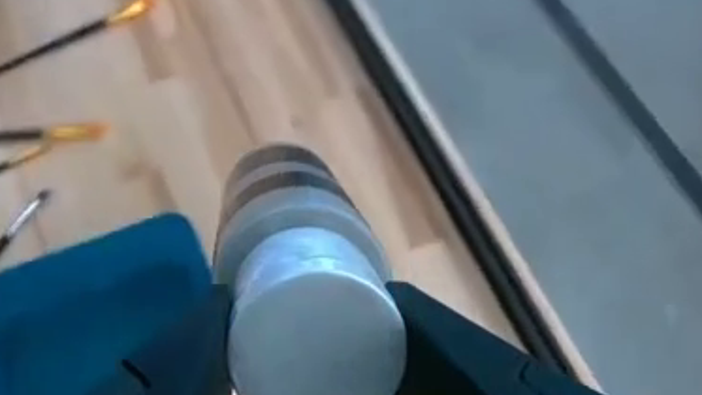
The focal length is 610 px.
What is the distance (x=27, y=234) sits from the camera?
48.9 centimetres

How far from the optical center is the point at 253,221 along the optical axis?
11.3 cm

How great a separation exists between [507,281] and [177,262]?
0.924 feet

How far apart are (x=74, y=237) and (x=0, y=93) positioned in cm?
17.2

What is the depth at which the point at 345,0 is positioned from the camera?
658 mm

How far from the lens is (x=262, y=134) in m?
0.578

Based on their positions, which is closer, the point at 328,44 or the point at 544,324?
the point at 544,324

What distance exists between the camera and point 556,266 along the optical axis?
157.4cm

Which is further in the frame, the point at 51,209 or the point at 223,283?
the point at 51,209

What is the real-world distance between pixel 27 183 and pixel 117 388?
51.6cm

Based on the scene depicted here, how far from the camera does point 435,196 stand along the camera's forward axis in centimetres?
58.3

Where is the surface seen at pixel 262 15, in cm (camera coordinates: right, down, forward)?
(-9.5, -19.2, 64.4)

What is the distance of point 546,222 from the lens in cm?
162.6

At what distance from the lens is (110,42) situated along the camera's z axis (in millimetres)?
593

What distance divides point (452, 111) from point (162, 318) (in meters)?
1.357

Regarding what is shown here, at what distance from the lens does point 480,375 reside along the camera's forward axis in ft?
0.246

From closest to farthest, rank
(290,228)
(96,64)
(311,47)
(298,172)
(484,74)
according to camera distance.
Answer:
1. (290,228)
2. (298,172)
3. (96,64)
4. (311,47)
5. (484,74)

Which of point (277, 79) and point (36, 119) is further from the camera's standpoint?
point (277, 79)

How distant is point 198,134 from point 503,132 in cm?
129.0

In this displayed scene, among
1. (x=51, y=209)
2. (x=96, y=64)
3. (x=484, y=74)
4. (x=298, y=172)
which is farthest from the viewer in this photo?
(x=484, y=74)

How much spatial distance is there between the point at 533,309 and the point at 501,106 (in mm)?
1301

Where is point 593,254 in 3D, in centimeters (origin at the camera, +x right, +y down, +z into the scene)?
(59.2, 14.3, 161.0)

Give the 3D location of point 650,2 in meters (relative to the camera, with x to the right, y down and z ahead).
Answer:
(0.927, -0.611, 2.079)
